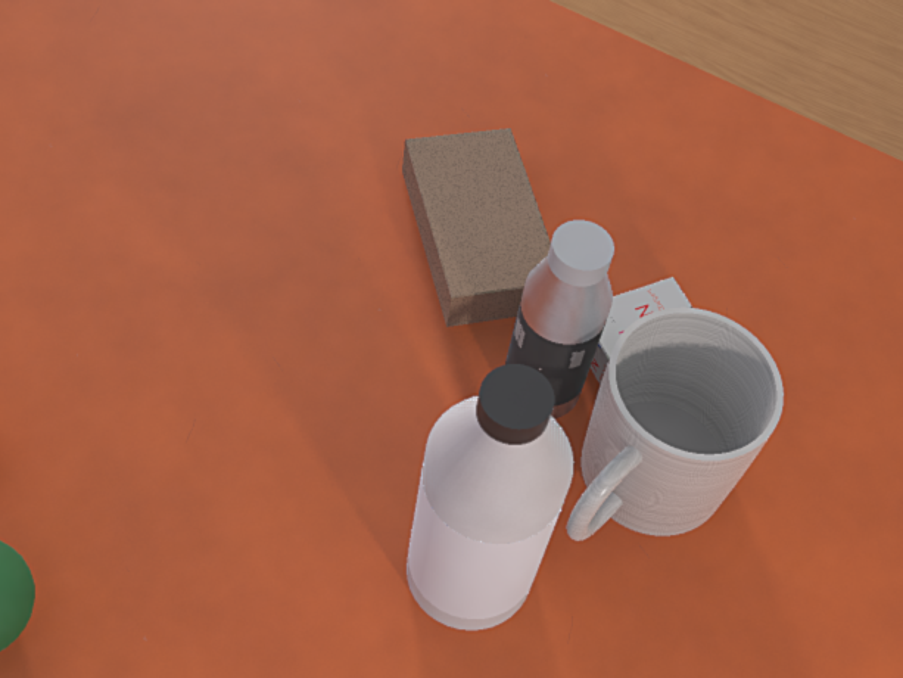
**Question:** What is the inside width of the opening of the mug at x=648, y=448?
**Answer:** Around 3.2 inches

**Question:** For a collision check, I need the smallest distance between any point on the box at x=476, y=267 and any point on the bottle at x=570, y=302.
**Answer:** Around 0.9 inches

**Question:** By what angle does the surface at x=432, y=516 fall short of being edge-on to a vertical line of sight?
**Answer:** Around 0°

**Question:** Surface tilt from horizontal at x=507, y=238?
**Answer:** Around 0°

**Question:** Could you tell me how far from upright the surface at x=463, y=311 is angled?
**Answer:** Around 0°

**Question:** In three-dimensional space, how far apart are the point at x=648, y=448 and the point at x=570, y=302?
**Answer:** Around 3.1 inches

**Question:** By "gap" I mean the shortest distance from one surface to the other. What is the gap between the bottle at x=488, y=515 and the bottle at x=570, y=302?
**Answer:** Around 2.5 inches

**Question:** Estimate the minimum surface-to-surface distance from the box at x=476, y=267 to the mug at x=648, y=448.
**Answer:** Around 2.7 inches

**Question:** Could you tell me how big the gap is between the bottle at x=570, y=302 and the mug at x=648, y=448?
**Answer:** Around 0.5 inches

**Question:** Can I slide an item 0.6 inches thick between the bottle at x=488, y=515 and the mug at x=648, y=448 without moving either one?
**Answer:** No

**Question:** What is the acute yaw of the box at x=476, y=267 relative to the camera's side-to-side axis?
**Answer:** Around 76°

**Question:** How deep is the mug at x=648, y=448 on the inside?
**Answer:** Around 3.3 inches

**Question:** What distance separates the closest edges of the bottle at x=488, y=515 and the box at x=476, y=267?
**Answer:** Around 4.5 inches

